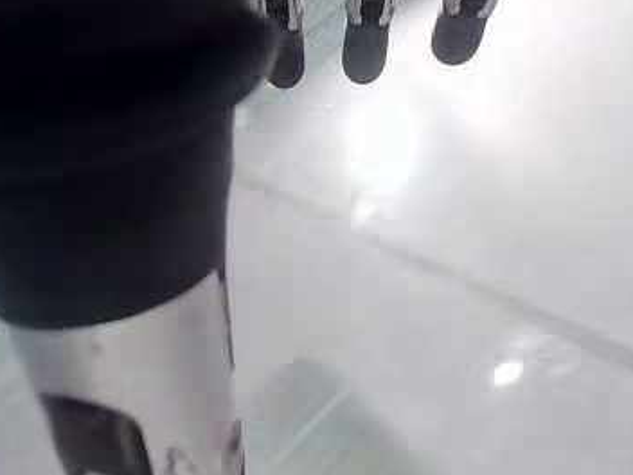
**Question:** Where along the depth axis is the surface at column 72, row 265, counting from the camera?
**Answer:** 5.3 cm

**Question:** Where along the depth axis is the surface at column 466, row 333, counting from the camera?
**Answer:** 68.1 cm

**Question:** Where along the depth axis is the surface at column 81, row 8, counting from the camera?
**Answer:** 4.3 cm

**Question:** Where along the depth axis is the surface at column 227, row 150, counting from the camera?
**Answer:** 6.7 cm

